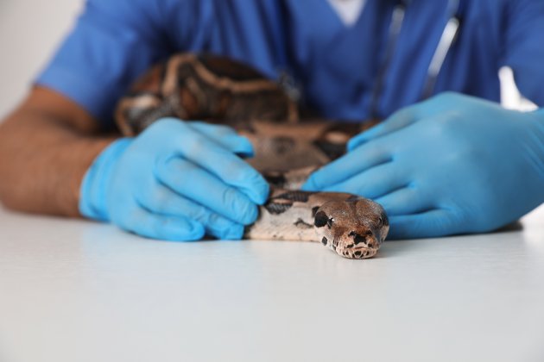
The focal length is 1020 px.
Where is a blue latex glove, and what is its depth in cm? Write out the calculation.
Location: (176, 182)
Opposite edges: (81, 185), (266, 182)
Span in pixels = √((266 − 81)² + (185 − 182)²) = 185 px
Actual span ≈ 16.0 cm
Depth = focal length × actual span / span in pixels = 1020 × 16.0 / 185 = 88.2 cm
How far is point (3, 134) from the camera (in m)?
1.156
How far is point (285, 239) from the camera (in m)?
0.860
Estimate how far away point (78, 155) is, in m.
1.044
